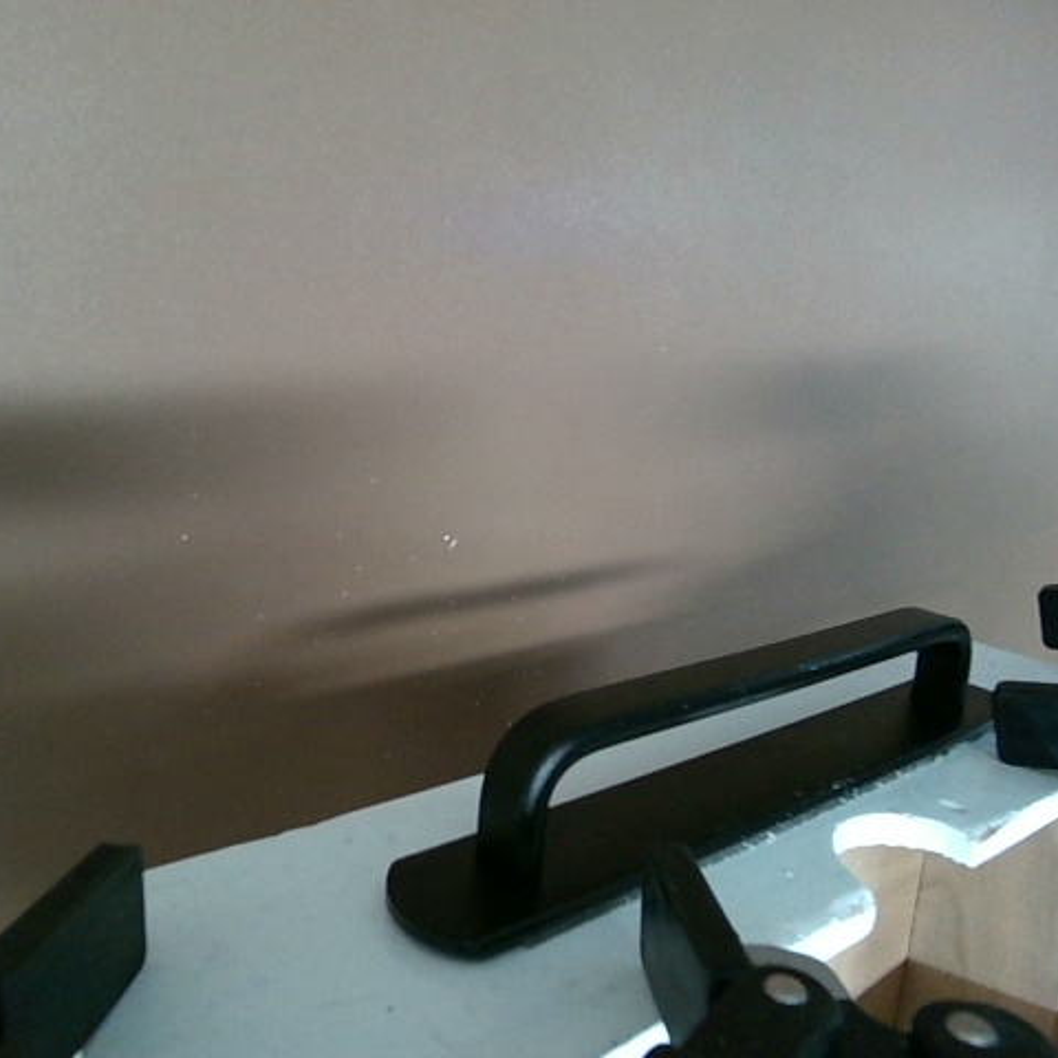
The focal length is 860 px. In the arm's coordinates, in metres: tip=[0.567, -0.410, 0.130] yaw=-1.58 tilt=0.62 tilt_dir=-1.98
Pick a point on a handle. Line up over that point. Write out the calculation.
Handle: at (726, 699)
Going straight down, the gripper lands at: (394, 861)
Offset right in the image ≈ 0.077 m
Offset up in the image ≈ 0.017 m
Image right, in the arm's axes = (cos(yaw), sin(yaw)) = (cos(-1.58), sin(-1.58)) = (-0.009, -1.000)
Image up, in the arm's axes = (-sin(yaw), cos(yaw)) = (1.000, -0.009)
Move = offset right × image right + offset up × image up = 0.077 × (-0.009, -1.000) + 0.017 × (1.000, -0.009) = (0.016, -0.077) m
Target = tip + move = (0.567, -0.410) + (0.016, -0.077) = (0.583, -0.487) m
Distance to move = √(0.016² + (-0.077)²) = 0.079 m
Lined up already (within 0.02 m)? 0.079 ≥ 0.02, so no
